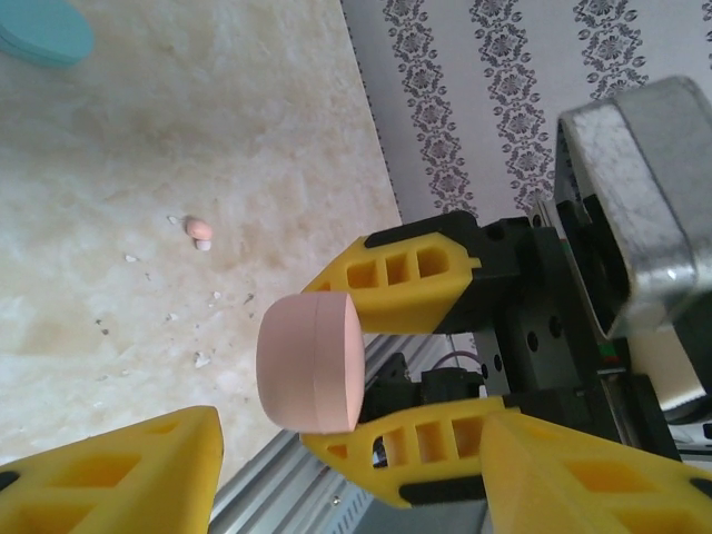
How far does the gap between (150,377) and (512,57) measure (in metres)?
0.66

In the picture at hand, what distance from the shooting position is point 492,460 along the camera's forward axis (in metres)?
0.09

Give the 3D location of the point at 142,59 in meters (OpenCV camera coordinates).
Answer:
(-0.168, -0.173, 0.354)

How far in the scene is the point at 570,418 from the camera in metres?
0.12

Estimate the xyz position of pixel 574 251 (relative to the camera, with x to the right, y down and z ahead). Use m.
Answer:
(0.071, -0.006, 0.136)

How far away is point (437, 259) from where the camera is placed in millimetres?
148

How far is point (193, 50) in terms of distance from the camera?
1.321ft

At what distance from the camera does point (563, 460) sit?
2.69 inches

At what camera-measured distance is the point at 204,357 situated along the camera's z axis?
0.36 meters

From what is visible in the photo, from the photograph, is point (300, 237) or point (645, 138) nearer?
point (645, 138)

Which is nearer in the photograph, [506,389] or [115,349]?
[506,389]

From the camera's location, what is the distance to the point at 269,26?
20.11 inches

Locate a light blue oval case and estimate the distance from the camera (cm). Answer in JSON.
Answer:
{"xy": [43, 27], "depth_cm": 26.7}

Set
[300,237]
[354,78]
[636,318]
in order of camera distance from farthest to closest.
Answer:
[354,78], [300,237], [636,318]

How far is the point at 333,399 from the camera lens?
111 millimetres

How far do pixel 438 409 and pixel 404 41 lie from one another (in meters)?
0.73

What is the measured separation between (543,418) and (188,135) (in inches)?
14.30

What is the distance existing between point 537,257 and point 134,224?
290 mm
